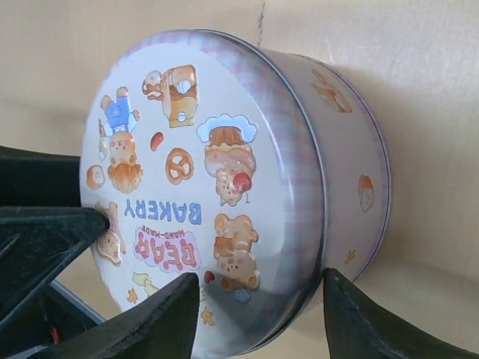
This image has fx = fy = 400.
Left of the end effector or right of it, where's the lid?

Left

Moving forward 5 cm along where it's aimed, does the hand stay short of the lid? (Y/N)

N

